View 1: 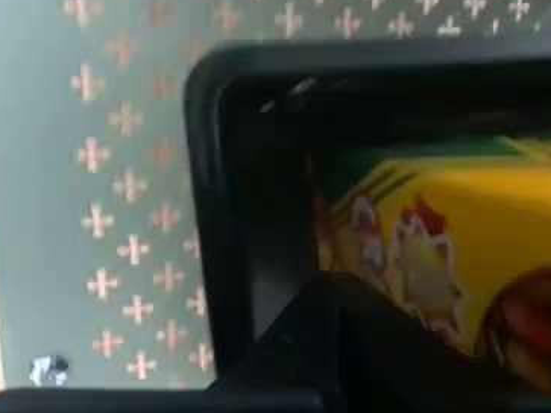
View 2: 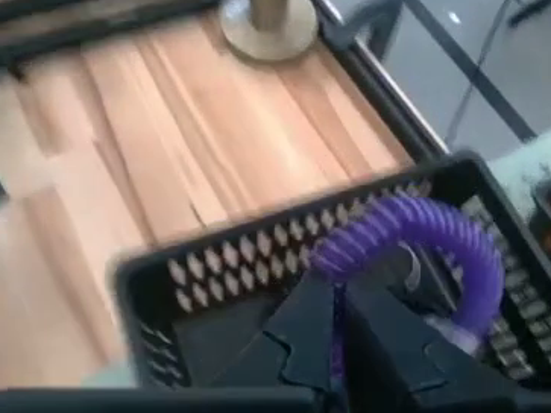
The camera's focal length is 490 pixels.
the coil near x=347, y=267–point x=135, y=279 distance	94 millimeters.
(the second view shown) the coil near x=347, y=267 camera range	101 millimeters.
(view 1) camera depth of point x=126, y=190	118 millimeters.
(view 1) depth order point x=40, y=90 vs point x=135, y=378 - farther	Point x=135, y=378.
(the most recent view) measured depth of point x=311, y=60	499 millimeters.
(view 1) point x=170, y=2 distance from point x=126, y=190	44 millimeters.
